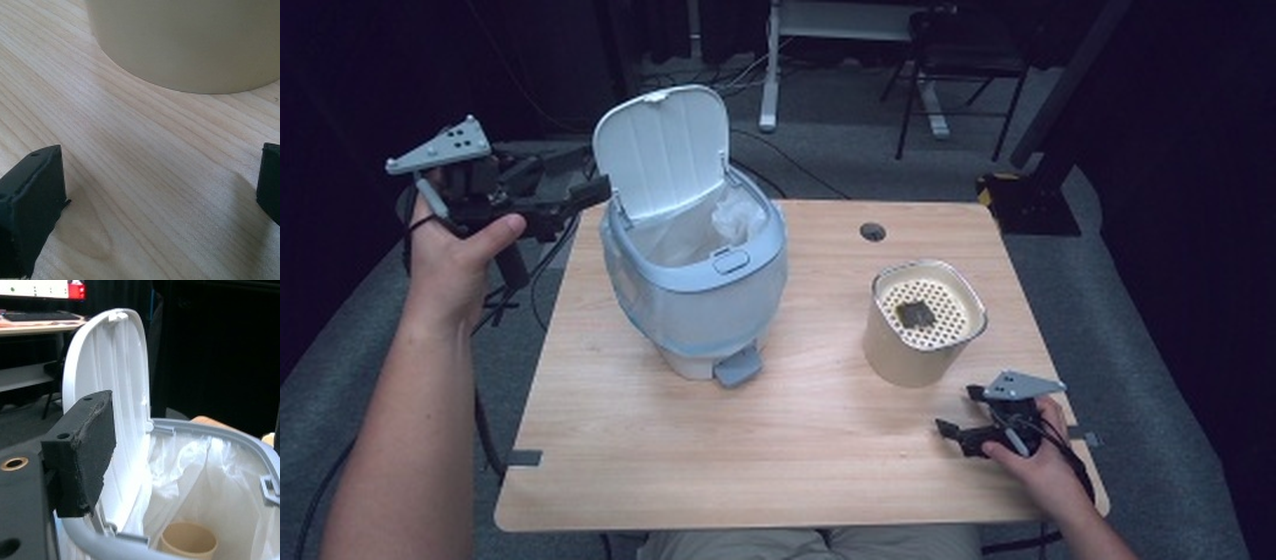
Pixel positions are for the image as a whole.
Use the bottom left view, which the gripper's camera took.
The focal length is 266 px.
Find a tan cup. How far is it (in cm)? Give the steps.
Location: (189, 541)
Edges: (164, 532), (215, 548)
Size in pixels = √((215 − 164)² + (548 − 532)²) = 53 px
Physical size ≈ 6.8 cm
Depth = focal length × physical size ÷ size in pixels = 266 × 6.8 ÷ 53 = 34.1 cm
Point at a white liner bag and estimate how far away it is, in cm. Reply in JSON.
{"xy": [205, 476], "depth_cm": 31.2}
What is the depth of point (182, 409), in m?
1.824
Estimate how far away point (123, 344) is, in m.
0.224
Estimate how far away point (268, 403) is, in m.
1.353
